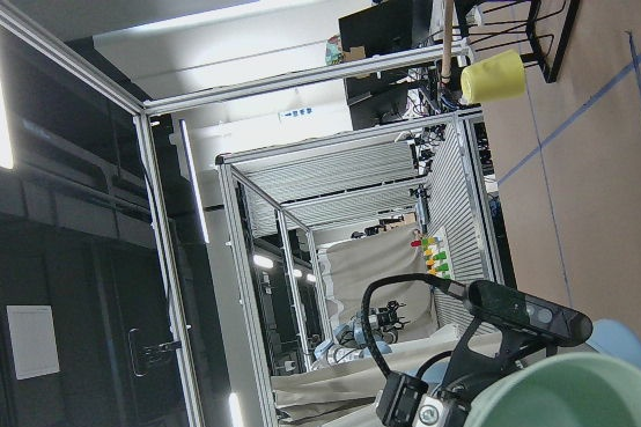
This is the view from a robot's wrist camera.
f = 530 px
<question>will need to grip the yellow cup at column 494, row 78, how wide is it
Answer in a sentence.</question>
<answer>I'd put it at 61 millimeters.</answer>
<question>What is the true length of the yellow cup at column 494, row 78, not its size in pixels? Answer in a sentence.</question>
<answer>It's about 97 millimeters long.</answer>
